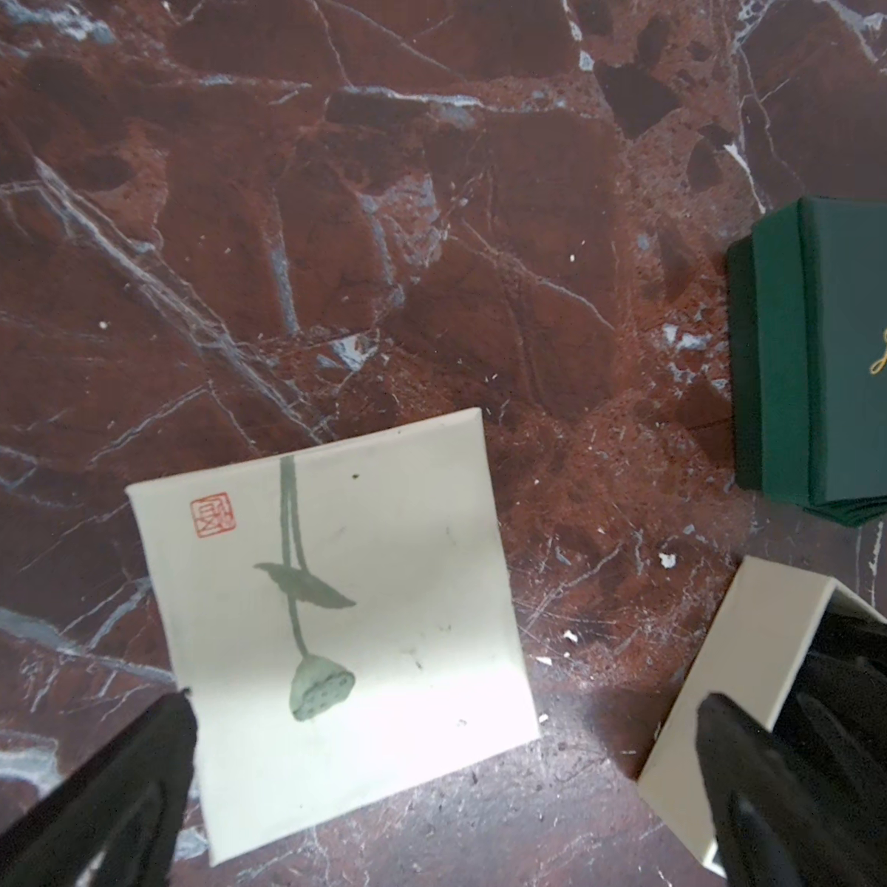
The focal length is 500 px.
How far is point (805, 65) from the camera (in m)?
0.187
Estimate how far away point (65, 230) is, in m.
0.132
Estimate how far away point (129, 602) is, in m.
0.135
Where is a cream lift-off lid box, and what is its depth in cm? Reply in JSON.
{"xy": [327, 565], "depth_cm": 12.5}
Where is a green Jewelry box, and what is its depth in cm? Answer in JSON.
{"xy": [874, 361], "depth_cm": 14.8}
